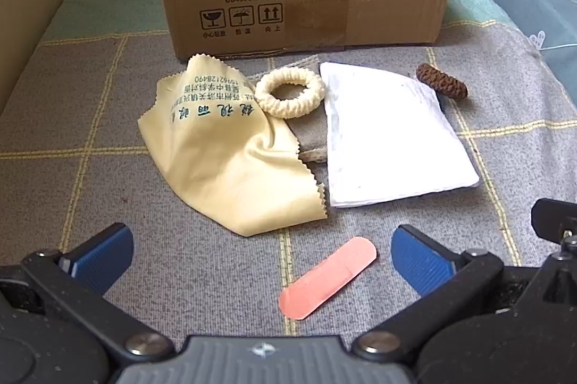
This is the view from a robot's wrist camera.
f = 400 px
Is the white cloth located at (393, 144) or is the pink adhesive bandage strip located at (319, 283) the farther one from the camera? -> It's the white cloth.
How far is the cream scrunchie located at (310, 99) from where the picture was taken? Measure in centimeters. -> About 26.4 centimeters from the camera.
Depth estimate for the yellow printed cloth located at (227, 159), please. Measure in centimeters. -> About 26.5 centimeters from the camera.
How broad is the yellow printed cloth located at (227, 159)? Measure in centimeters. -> Something like 8.6 centimeters.
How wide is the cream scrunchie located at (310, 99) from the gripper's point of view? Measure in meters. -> That'd be about 0.048 meters.
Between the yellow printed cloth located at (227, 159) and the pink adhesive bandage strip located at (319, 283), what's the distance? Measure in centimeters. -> Just about 10.2 centimeters.
